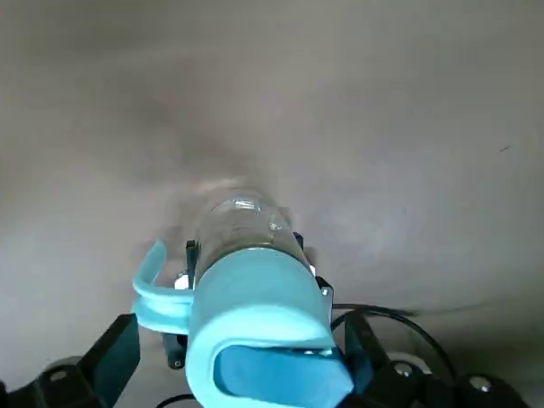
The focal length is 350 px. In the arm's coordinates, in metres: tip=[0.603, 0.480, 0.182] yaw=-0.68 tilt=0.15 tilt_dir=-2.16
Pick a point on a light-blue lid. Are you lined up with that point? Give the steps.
Light-blue lid: pixel (257, 328)
Where the gripper would land: (243, 315)
Error right in the picture ≈ 0.006 m
Error up in the picture ≈ 0.011 m (measured parallel to the ground, though from here the point appears below the landing spot)
Picture right, in the arm's axes = (cos(yaw), sin(yaw)) = (cos(-0.68), sin(-0.68)) = (0.778, -0.629)
Picture up, in the arm's axes = (-sin(yaw), cos(yaw)) = (0.629, 0.778)
Move = error right × picture right + error up × picture up = 0.006 × (0.778, -0.629) + 0.011 × (0.629, 0.778) = (0.012, 0.005) m
New position = tip + move = (0.603, 0.480) + (0.012, 0.005) = (0.615, 0.485) m
Length of the move = √(0.012² + 0.005²) = 0.013 m
Lined up (within 0.02 m)? 0.013 < 0.02, so yes
